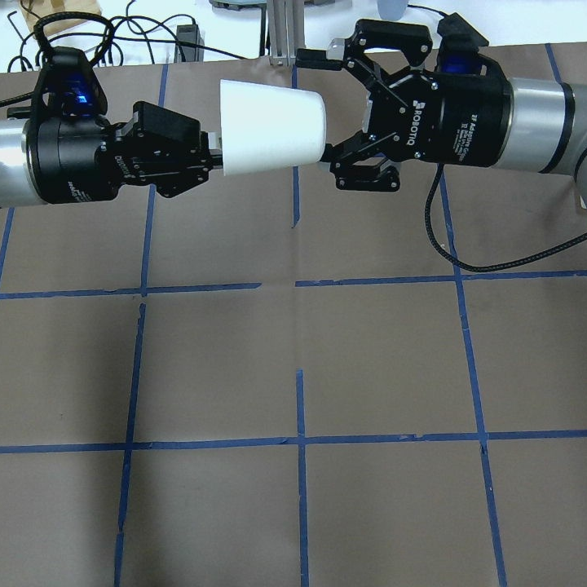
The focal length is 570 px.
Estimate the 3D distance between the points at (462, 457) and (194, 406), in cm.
37.6
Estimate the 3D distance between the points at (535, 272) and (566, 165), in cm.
43.2
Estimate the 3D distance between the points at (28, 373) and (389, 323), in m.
0.541
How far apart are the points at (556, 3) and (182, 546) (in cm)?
127.2
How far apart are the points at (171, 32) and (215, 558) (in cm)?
103.4
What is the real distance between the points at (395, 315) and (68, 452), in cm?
51.0
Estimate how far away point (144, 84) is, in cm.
107.6
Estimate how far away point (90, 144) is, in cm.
47.2
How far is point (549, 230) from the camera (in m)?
0.899
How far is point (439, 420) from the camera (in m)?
0.789
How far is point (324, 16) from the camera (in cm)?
123.0
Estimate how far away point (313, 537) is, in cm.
73.3
